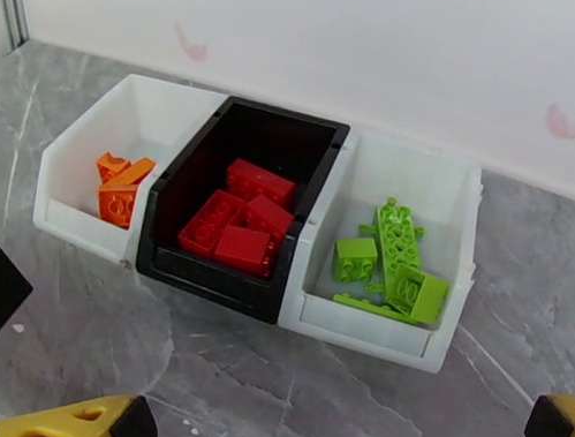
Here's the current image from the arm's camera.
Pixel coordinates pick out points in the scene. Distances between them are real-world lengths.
Between pixel (x=96, y=429) and pixel (x=0, y=396), the distance is 32 centimeters.
The camera depth at pixel (x=191, y=217) is 42 centimeters.
The z-distance from the camera to pixel (x=0, y=396) is 31 centimeters.
